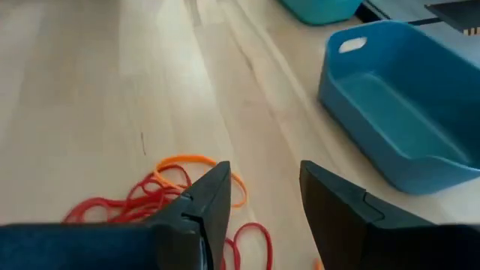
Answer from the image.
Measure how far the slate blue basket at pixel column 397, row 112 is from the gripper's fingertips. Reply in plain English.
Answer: The distance separating the slate blue basket at pixel column 397, row 112 from the fingertips is 20.5cm.
